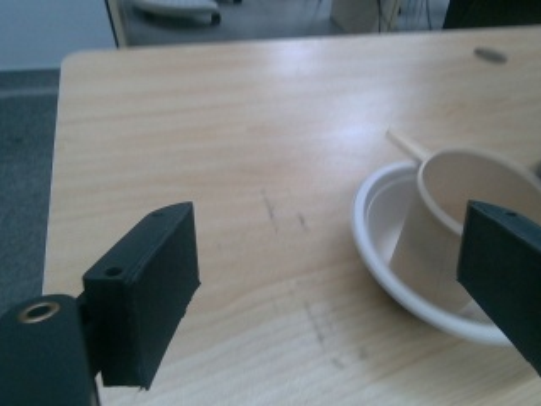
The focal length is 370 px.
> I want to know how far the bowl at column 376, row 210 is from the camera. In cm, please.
25.1 centimetres
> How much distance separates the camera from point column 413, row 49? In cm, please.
50.2 centimetres
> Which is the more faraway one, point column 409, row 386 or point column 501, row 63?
point column 501, row 63
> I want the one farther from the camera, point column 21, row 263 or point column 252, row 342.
point column 21, row 263
